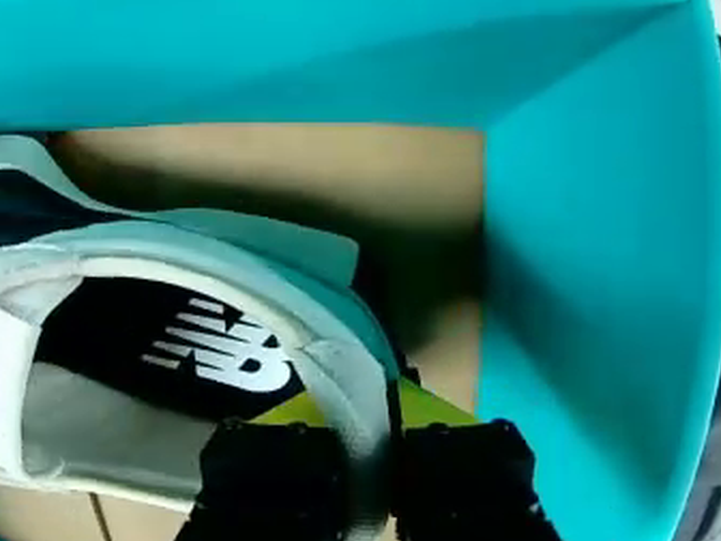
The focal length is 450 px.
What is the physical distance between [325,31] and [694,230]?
8.5 cm

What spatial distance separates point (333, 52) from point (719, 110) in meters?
0.086

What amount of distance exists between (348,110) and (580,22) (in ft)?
0.328

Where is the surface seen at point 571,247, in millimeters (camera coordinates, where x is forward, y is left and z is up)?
(116, -59, 5)

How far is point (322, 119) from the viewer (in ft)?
0.572

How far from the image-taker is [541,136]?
129mm

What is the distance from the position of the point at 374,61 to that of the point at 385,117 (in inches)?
2.60

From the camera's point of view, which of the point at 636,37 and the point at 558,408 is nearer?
the point at 636,37

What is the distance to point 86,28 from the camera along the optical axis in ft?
0.241

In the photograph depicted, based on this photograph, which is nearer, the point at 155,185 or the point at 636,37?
the point at 636,37

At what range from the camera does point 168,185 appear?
0.182 metres

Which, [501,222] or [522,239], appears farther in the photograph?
[501,222]

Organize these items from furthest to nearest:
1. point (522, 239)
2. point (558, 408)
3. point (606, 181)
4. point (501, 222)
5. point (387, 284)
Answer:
point (387, 284) > point (501, 222) > point (522, 239) > point (558, 408) > point (606, 181)

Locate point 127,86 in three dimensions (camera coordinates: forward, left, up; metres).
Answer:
(0.119, 0.073, 0.055)

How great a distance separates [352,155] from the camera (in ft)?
0.603

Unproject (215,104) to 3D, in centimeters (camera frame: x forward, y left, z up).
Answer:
(14.6, 5.2, 5.8)

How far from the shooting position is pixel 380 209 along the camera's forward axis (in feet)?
0.617

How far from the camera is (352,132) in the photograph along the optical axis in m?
0.182

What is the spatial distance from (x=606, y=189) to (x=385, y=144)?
0.348 ft

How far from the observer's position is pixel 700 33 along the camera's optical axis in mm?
55

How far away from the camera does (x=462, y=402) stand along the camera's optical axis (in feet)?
0.668

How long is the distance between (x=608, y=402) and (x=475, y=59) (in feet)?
0.302

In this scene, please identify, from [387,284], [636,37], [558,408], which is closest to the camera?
[636,37]
